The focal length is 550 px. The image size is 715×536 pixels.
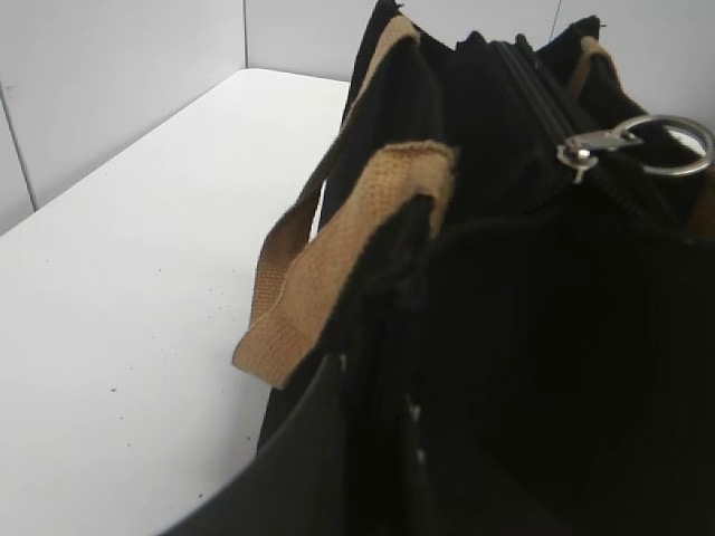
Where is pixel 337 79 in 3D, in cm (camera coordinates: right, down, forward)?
(-3.0, -22.1, 70.3)

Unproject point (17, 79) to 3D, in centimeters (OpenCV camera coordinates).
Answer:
(-22.8, -11.5, 36.6)

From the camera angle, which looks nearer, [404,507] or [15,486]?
[404,507]

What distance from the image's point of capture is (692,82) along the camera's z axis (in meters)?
0.66

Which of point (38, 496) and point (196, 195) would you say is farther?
point (196, 195)

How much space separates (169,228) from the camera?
0.38 metres

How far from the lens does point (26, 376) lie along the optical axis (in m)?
0.26

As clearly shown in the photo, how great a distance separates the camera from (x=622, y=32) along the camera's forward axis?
0.64 metres

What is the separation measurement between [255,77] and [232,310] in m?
0.41

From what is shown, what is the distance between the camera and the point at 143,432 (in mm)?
246

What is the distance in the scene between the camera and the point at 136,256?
34.7 centimetres

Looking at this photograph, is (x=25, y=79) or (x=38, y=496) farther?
(x=25, y=79)

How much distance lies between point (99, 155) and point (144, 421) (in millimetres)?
288

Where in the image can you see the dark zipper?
[547,106]

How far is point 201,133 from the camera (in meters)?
0.51

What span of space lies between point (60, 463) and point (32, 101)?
0.27 meters

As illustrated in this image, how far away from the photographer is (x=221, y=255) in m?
0.36

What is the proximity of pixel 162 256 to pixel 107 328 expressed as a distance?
6.9cm
